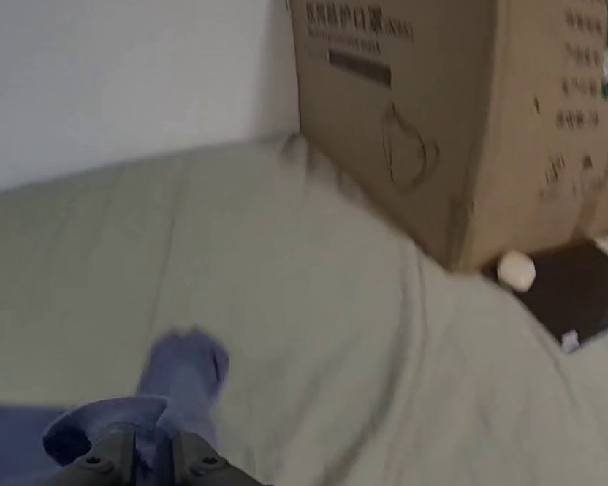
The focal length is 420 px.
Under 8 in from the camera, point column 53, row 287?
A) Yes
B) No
B)
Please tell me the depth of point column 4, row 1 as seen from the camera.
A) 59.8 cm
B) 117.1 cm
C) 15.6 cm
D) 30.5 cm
A)
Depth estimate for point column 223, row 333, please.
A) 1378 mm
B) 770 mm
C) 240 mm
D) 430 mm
D)
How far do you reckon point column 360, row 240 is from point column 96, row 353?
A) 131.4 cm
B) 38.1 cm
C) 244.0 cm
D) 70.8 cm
B)
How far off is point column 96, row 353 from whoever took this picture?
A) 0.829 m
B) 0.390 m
B)
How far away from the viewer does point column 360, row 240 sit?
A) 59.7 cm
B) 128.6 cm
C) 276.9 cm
A)
